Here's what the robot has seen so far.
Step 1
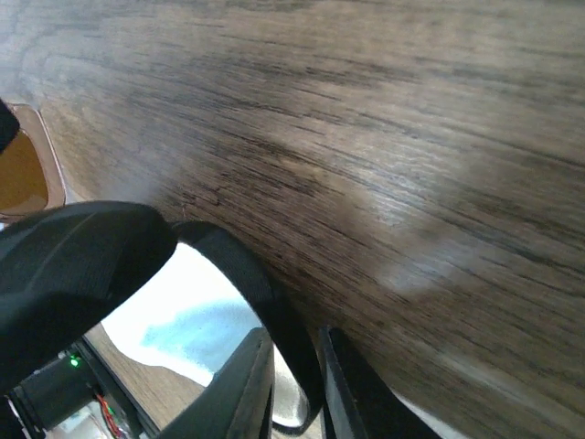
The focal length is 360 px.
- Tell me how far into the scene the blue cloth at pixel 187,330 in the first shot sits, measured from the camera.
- 130 mm
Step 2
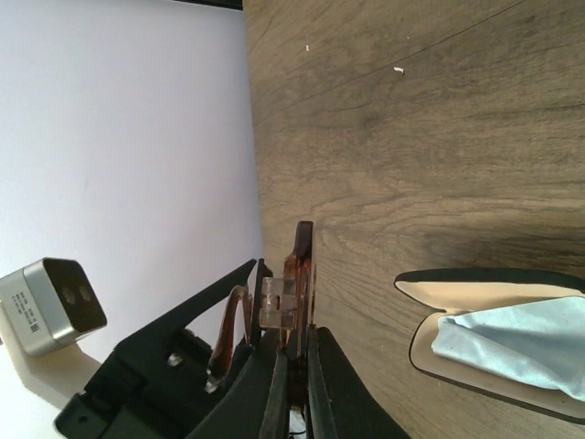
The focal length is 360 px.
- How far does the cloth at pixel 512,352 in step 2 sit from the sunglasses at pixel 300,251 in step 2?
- 240 mm
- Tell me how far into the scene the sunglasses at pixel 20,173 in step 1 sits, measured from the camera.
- 196 mm
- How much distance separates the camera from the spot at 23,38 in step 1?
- 168 mm
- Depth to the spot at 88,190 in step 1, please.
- 190 mm
